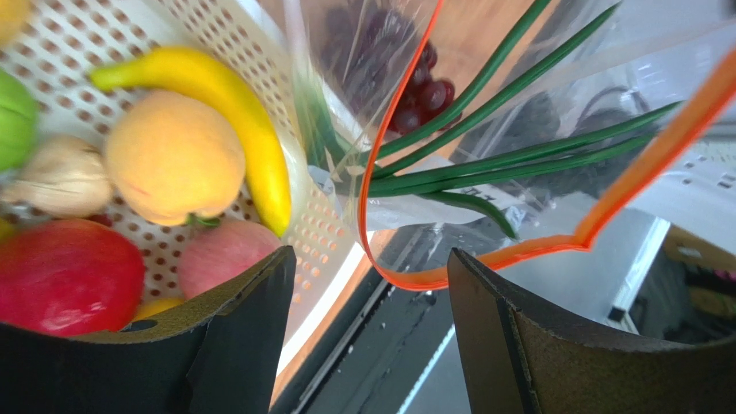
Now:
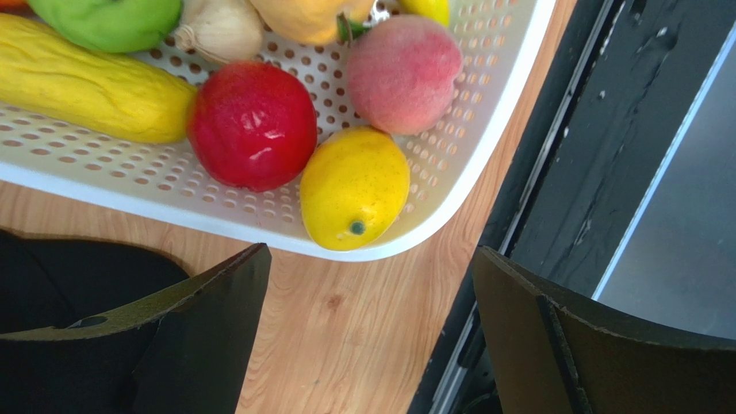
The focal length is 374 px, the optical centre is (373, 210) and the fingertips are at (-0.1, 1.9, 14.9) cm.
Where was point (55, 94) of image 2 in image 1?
out of view
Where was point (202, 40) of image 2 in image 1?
[35, 194]
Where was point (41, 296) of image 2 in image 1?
out of view
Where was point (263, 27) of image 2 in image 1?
[114, 197]
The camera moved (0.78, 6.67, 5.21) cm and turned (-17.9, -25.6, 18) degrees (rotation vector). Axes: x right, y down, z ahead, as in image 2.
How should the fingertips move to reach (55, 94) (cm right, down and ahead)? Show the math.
Match in image 1: out of view, so can't triangulate
Depth ≈ 19.2 cm
Right of the camera ≈ -16.5 cm
Down from the camera ≈ -6.0 cm
Offset = (right, down, depth) − fingertips = (-16.5, -6.0, 19.2) − (-0.1, 1.9, 14.9) = (-16.4, -7.9, 4.3) cm
Between the fingers? no
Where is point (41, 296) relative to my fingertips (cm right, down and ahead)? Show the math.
Match in image 1: out of view, so can't triangulate
Depth ≈ 24.5 cm
Right of the camera ≈ -22.0 cm
Down from the camera ≈ 5.7 cm
Offset = (right, down, depth) − fingertips = (-22.0, 5.7, 24.5) − (-0.1, 1.9, 14.9) = (-21.9, 3.8, 9.6) cm
Between the fingers? no
